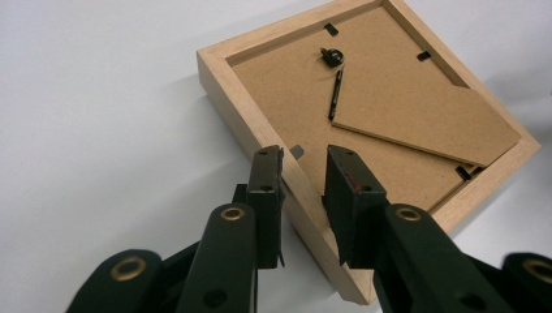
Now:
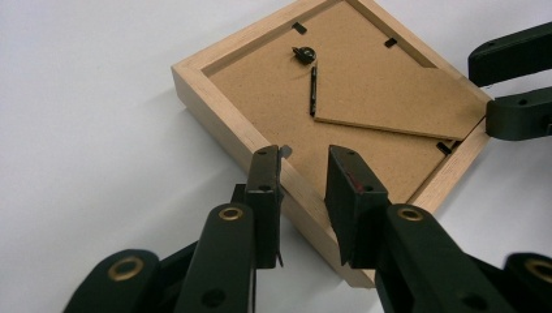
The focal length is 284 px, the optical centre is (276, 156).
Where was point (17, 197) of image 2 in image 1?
[99, 193]
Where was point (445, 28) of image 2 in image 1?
[511, 48]
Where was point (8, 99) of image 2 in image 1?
[90, 94]
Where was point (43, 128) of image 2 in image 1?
[121, 125]
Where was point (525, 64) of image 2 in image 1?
out of view
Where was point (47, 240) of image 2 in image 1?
[126, 238]
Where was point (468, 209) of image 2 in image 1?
[530, 241]
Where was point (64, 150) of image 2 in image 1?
[140, 149]
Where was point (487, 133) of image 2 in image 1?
moved
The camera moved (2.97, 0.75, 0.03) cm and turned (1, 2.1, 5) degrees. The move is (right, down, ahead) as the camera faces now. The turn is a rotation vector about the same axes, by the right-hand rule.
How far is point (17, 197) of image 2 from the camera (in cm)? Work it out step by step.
Match in image 1: (99, 193)
Lens distortion: small
With the camera's turn undone = (99, 193) rotated by (-1, -2.1, -5) degrees = (88, 215)
Shift in x = 88 - 17 = 71 px
Pixels from centre = 88 - 276 = -188 px
Depth = (focal length · move right - pixels from centre · move ahead) / shift = (284 · 2.97 - (-188) · 0.03) / 71 = (843.48 - (-5.64)) / 71 = 849.12 / 71 = 12.0 cm
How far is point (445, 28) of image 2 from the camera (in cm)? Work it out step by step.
Match in image 1: (511, 48)
Lens distortion: small
With the camera's turn undone = (511, 48) rotated by (-1, -2.1, -5) degrees = (483, 38)
Shift in x = 483 - 445 = 38 px
Pixels from centre = 483 - 276 = 207 px
Depth = (focal length · move right - pixels from centre · move ahead) / shift = (284 · 2.97 - 207 · 0.03) / 38 = (843.48 - 6.21) / 38 = 837.27 / 38 = 22.0 cm
